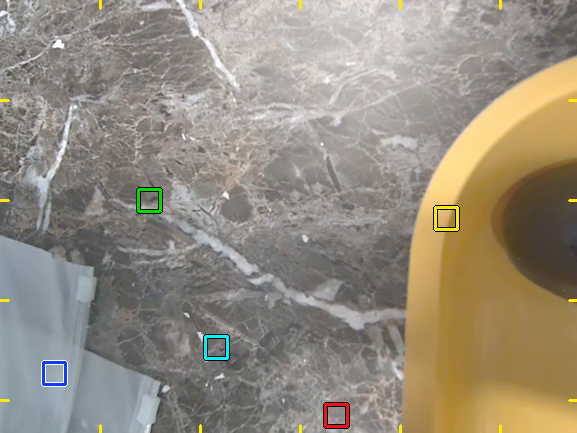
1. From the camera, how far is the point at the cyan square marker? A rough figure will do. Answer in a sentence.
The camera is separated from the point at the cyan square marker by 20 centimetres.
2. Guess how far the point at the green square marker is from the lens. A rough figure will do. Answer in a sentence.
Measured from the camera, the point at the green square marker is 23 centimetres away.
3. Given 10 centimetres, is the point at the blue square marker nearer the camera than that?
no
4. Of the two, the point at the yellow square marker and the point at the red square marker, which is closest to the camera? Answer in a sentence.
Depth-wise, of the point at the yellow square marker and the point at the red square marker, the nearer is the point at the yellow square marker.
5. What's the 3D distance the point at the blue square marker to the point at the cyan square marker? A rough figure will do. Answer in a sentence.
The point at the blue square marker and the point at the cyan square marker are 9 centimetres apart.
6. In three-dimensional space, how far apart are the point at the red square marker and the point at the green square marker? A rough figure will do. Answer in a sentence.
A string stretched from the point at the red square marker to the point at the green square marker would measure 13 centimetres.
